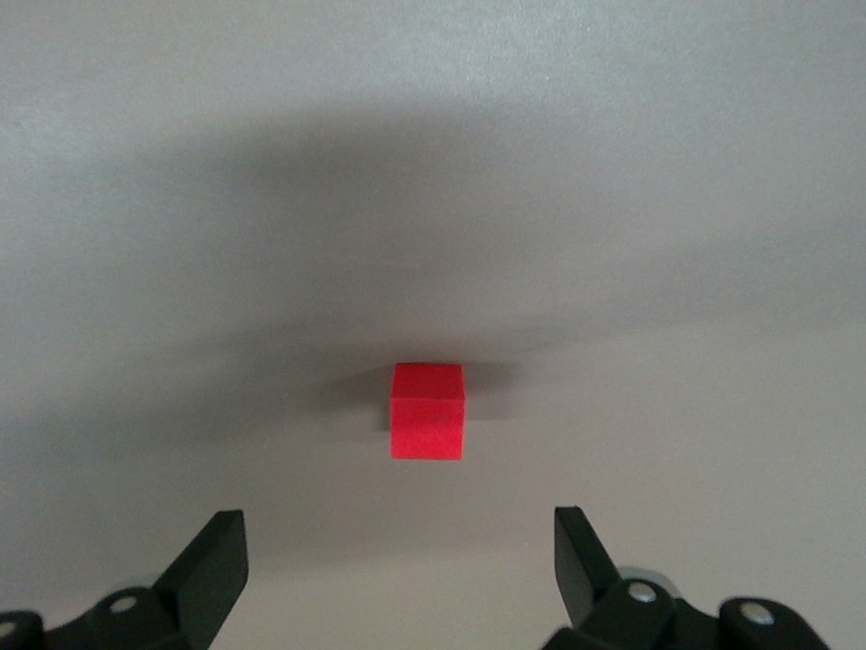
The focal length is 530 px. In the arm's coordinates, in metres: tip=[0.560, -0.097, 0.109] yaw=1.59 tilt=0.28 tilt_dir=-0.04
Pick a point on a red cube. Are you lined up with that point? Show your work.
Red cube: pixel (426, 410)
Where the gripper would land: (415, 364)
Gap right in the image ≈ 0.006 m
Gap up in the image ≈ -0.011 m
Image right, in the arm's axes = (cos(yaw), sin(yaw)) = (cos(1.59), sin(1.59)) = (-0.019, 1.000)
Image up, in the arm's axes = (-sin(yaw), cos(yaw)) = (-1.000, -0.019)
Move = gap right * image right + gap up * image up = 0.006 * (-0.019, 1.000) + (-0.011) * (-1.000, -0.019) = (0.011, 0.006) m
New position = tip + move = (0.560, -0.097) + (0.011, 0.006) = (0.571, -0.091) m
Length of the move = sqrt(0.011^2 + 0.006^2) = 0.013 m
Lined up (within 0.02 m)? 0.013 < 0.02, so yes
